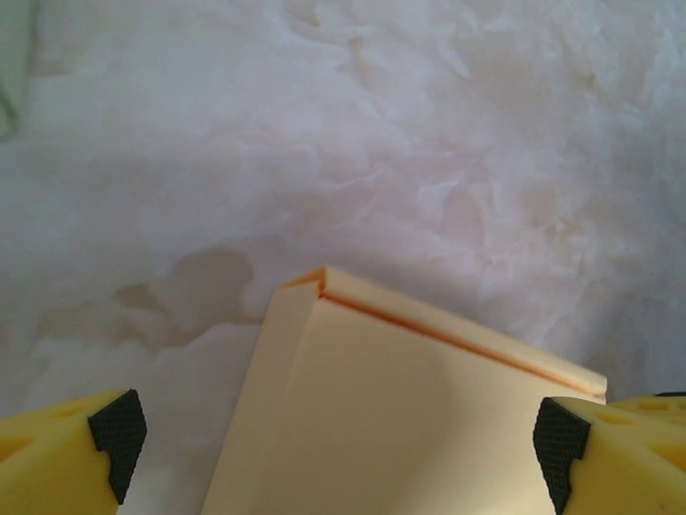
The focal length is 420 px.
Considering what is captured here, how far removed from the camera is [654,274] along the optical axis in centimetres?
21.4

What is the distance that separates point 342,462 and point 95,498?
5.0cm

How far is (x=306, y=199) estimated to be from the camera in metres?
0.145

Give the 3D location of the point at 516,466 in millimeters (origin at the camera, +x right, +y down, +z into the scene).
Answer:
(50, 57, 116)

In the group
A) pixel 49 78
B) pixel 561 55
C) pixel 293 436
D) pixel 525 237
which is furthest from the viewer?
pixel 561 55

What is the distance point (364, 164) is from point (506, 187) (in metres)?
0.068

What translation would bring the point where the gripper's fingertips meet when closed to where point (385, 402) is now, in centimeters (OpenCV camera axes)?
(1.1, 0.0, 0.8)

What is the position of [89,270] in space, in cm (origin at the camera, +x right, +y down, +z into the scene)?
(-6.9, 0.3, 11.7)

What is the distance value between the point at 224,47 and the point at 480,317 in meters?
0.136

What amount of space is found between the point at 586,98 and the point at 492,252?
108 mm

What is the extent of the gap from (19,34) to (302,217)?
95 millimetres

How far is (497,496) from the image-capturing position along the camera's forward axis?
11.3 centimetres

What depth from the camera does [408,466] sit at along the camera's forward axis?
103 millimetres

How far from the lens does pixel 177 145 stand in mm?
131

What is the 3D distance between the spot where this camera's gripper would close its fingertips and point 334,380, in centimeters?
0.8

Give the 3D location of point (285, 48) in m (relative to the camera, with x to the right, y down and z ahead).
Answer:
(-0.018, -0.076, 0.150)

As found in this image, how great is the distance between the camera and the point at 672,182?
231 mm

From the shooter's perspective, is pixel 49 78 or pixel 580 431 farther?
pixel 49 78

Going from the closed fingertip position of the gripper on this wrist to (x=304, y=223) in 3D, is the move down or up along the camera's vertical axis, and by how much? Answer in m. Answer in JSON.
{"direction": "up", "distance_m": 0.047}

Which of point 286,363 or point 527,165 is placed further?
point 527,165

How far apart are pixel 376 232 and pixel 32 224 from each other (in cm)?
10.5

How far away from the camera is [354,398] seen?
9.9 cm

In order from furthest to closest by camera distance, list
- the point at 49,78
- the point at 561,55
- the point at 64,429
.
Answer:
the point at 561,55
the point at 49,78
the point at 64,429

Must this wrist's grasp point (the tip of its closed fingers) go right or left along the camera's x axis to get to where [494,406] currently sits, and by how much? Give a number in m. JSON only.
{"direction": "right", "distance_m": 0.043}

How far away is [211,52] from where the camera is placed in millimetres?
139

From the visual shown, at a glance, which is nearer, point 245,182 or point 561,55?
point 245,182

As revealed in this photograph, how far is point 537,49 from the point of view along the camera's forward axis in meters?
0.202
